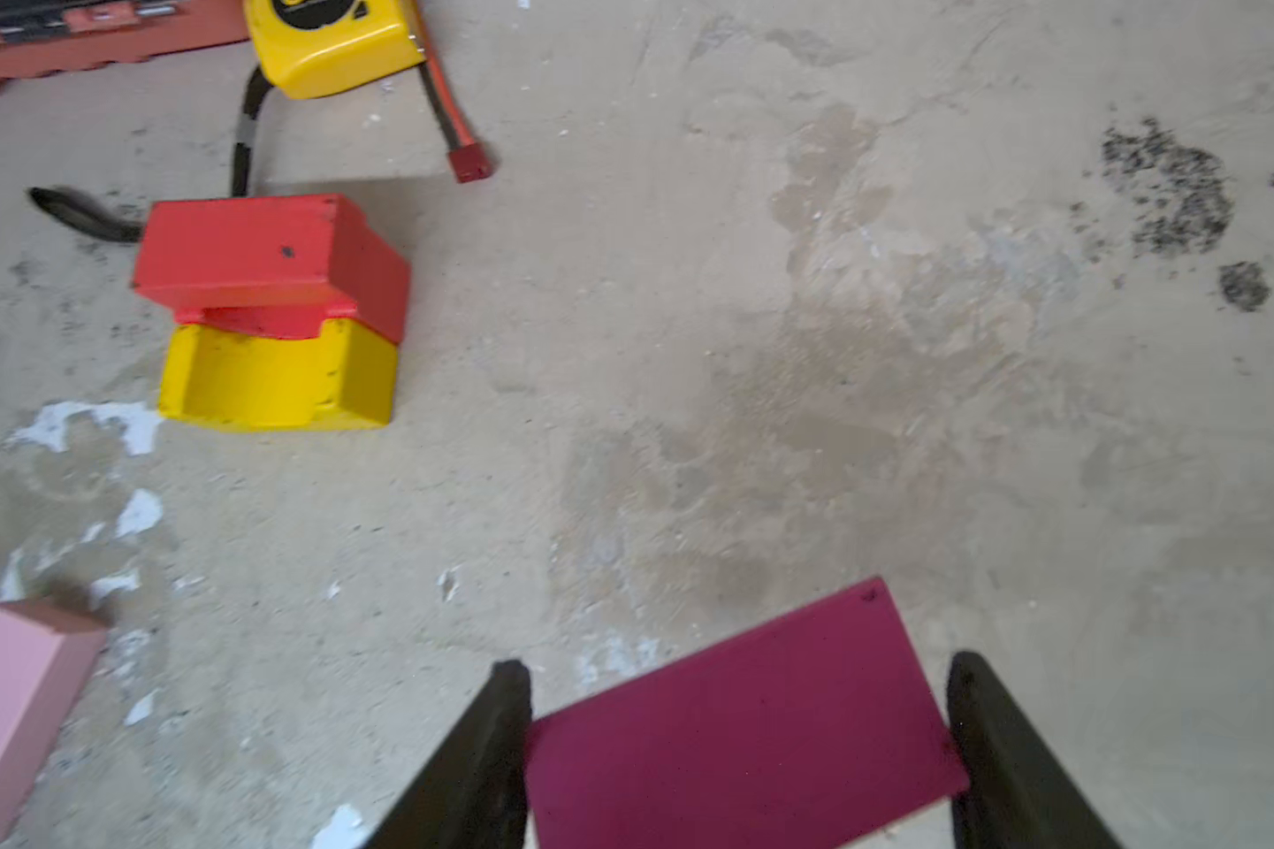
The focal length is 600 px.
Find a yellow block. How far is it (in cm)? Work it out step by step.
Location: (236, 380)
Opposite edges: (277, 340), (278, 430)
Apparent size = sqrt((278 - 277)**2 + (430 - 340)**2) = 90 px
Actual size ~ 3.0 cm
Depth = focal length * actual size / apparent size = 600 * 3.0 / 90 = 20.0 cm
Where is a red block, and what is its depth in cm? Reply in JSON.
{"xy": [254, 266], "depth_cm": 17.8}
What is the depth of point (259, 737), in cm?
18.6
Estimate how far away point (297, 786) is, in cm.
18.3
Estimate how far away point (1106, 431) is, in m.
0.209
